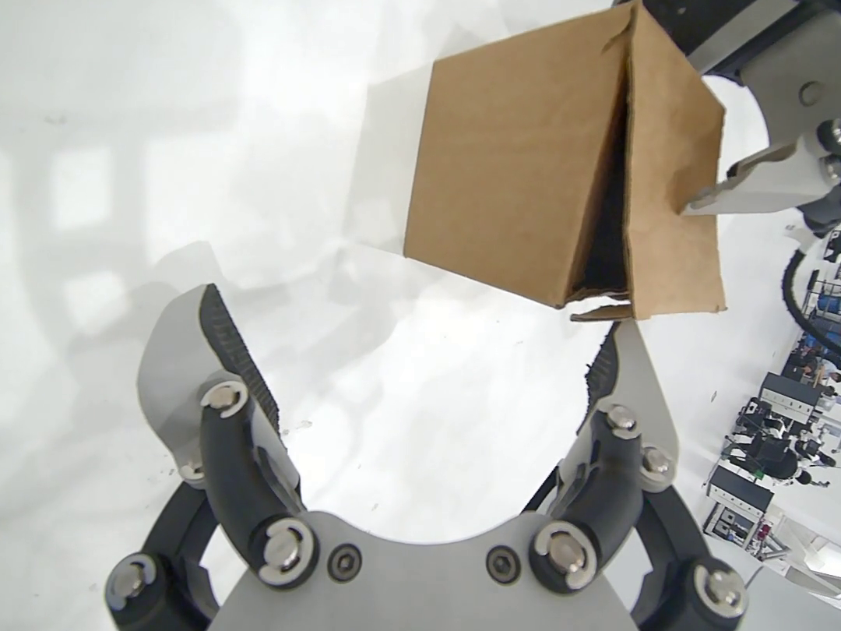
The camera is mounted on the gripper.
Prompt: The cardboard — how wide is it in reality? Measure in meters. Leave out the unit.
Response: 0.109

